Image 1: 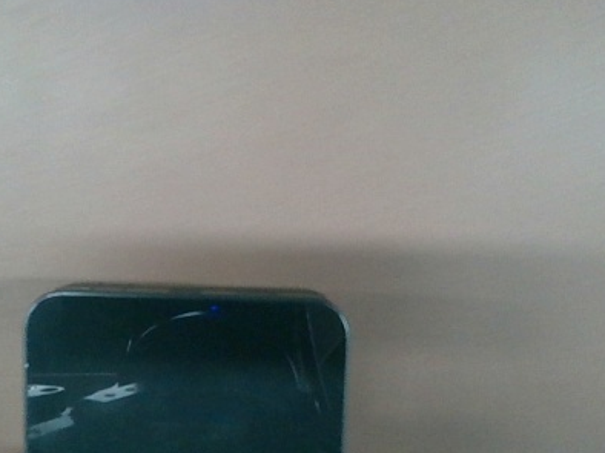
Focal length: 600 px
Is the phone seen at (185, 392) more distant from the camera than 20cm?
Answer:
No
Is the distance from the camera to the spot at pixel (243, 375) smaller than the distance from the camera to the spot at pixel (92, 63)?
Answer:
Yes
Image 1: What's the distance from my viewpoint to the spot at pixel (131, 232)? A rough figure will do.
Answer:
17cm
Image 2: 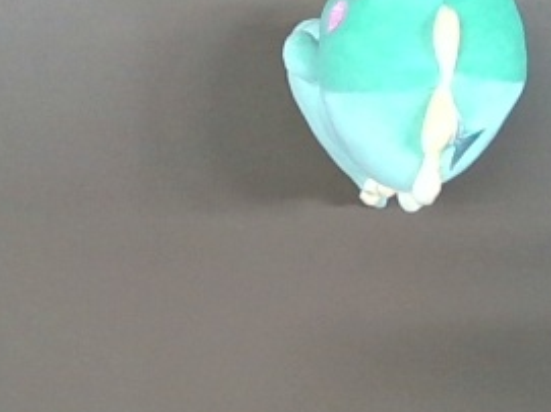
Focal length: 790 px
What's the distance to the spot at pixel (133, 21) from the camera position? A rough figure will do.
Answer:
53cm
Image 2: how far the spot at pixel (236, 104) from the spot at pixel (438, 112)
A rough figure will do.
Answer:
21cm
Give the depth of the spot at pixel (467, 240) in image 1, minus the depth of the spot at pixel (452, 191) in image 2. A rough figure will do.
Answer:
-37cm
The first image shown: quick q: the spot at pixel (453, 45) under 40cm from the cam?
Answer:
Yes
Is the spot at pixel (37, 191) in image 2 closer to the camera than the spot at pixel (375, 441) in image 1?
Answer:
No
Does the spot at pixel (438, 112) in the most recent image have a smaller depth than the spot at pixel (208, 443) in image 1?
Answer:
No
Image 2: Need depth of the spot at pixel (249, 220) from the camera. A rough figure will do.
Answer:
56cm
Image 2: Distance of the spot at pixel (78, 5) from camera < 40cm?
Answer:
No
